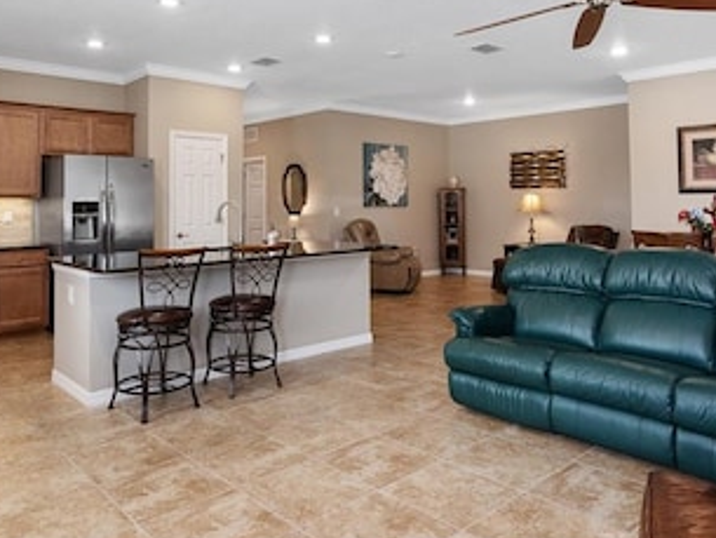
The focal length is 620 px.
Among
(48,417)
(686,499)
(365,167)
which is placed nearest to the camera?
(686,499)

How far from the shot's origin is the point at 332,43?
557 centimetres

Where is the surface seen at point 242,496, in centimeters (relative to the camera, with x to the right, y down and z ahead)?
(-53, 100, 288)

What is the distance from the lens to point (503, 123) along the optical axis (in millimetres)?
10127

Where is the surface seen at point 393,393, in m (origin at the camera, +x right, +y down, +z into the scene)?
(0.23, 0.82, 4.32)

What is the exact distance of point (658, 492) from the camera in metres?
1.88

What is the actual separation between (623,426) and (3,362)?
4.60 meters

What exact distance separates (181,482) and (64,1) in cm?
346

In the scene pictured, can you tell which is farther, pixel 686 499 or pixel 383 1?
pixel 383 1

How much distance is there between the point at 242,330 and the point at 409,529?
2227 mm

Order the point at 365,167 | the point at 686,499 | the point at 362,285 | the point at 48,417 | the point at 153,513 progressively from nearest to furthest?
the point at 686,499 → the point at 153,513 → the point at 48,417 → the point at 362,285 → the point at 365,167

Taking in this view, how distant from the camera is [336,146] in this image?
9146 millimetres

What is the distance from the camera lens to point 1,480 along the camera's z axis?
302 cm

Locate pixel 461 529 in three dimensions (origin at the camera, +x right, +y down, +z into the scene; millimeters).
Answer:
(407, 1028, 2624)

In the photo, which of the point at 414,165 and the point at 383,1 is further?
the point at 414,165

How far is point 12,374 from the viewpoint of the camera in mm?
4725

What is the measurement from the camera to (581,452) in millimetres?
3378

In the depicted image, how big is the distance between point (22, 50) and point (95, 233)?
187cm

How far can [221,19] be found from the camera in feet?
15.5

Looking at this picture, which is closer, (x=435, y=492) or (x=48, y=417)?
(x=435, y=492)

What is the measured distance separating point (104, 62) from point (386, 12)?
10.3 feet

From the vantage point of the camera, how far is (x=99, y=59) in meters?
5.94

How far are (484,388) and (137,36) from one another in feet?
13.4
